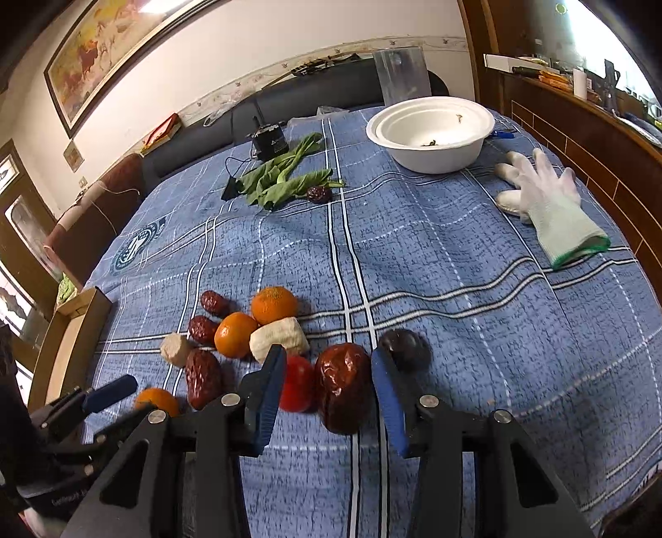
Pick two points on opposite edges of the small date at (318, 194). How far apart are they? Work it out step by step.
Physical size ~ 2.7 cm
Opposite edges: (306, 194), (332, 194)
Size in the image = 332 - 306 = 26 px
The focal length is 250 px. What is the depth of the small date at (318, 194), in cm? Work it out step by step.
Depth = focal length * physical size / size in the image = 250 * 2.7 / 26 = 26.0 cm
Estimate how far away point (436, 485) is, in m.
0.041
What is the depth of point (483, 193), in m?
0.193
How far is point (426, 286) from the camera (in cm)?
16.3
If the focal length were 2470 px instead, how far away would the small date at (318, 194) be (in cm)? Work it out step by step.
Depth = focal length * physical size / size in the image = 2470 * 2.7 / 26 = 256.5 cm
